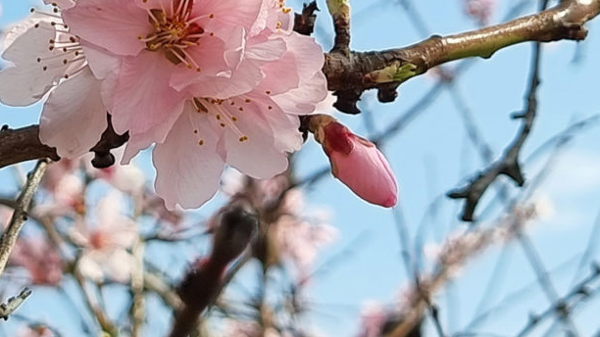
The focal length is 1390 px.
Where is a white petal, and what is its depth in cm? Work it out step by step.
Location: (74, 116)
Endpoints: (62, 157), (86, 68)
Apparent span = sqrt((86 - 62)^2 + (157 - 68)^2) = 92 px
True span ≈ 1.4 cm
Depth = focal length * true span / apparent span = 1390 * 1.4 / 92 = 21.2 cm
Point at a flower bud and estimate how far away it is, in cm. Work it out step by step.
Location: (355, 162)
Endpoints: (313, 116), (394, 204)
Apparent span = sqrt((394 - 313)^2 + (204 - 116)^2) = 120 px
True span ≈ 1.8 cm
Depth = focal length * true span / apparent span = 1390 * 1.8 / 120 = 20.9 cm
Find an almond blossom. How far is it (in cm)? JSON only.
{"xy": [166, 36], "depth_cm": 22.1}
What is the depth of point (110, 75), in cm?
21.0
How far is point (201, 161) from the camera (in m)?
0.220
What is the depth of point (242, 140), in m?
0.219
